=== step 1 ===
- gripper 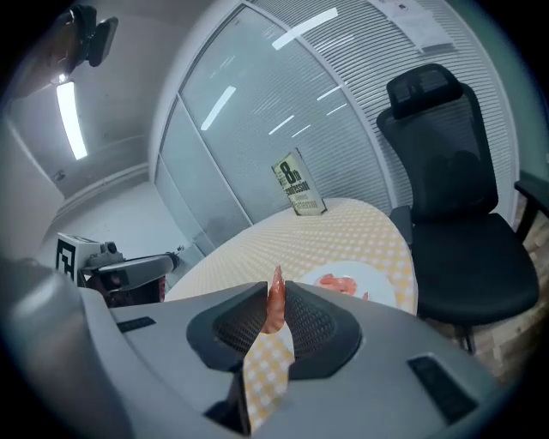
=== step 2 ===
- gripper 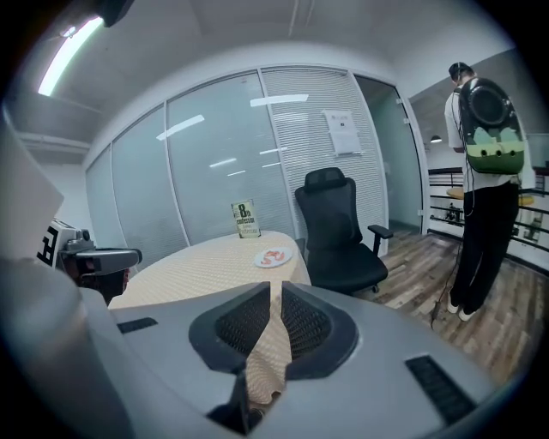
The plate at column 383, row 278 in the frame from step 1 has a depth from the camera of 5.2 inches.
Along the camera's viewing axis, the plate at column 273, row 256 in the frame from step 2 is 19.7 inches out.
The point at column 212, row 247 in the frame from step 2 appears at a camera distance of 32.5 inches.
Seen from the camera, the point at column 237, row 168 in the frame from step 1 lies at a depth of 39.2 inches.
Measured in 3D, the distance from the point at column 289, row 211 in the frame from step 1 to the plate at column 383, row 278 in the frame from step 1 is 25.0 inches.
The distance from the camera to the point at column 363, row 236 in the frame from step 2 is 49.9 inches.
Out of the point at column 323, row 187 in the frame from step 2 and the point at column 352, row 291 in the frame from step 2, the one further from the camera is the point at column 323, row 187 in the frame from step 2.
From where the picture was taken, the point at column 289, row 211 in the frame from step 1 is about 29.7 inches away.
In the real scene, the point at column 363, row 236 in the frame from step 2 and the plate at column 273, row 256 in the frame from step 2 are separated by 49.3 inches, point to point.
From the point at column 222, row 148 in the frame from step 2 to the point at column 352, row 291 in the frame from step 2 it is 58.1 inches.
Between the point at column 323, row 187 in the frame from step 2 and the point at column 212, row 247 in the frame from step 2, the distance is 37.5 inches.
